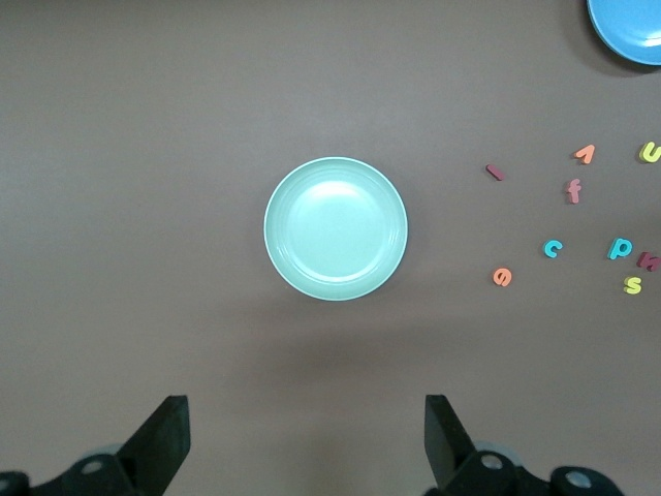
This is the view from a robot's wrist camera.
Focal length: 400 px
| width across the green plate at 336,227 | 19.6 cm |
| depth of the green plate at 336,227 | 56.8 cm |
